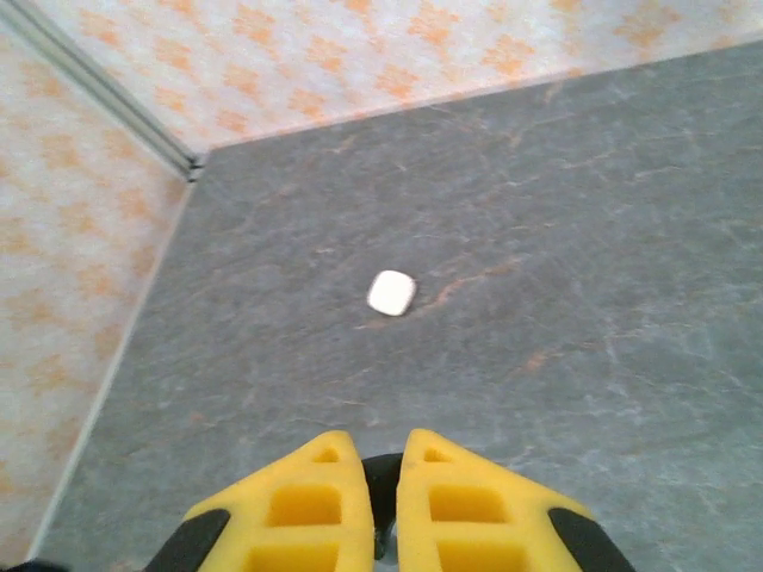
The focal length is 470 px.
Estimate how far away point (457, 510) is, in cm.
7.2
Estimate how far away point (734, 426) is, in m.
0.33
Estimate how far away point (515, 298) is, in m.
0.44
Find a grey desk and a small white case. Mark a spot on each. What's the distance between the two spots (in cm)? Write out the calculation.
Grey desk: pixel (572, 240), depth ~ 44.1 cm
Small white case: pixel (391, 292), depth ~ 47.7 cm
Difference in the image plane ~ 17.9 cm
Depth difference = 47.7 - 44.1 = 3.6 cm
Straight-line distance = sqrt(difference in the image plane**2 + depth difference**2) = sqrt(17.9**2 + 3.6**2) = 18.3 cm
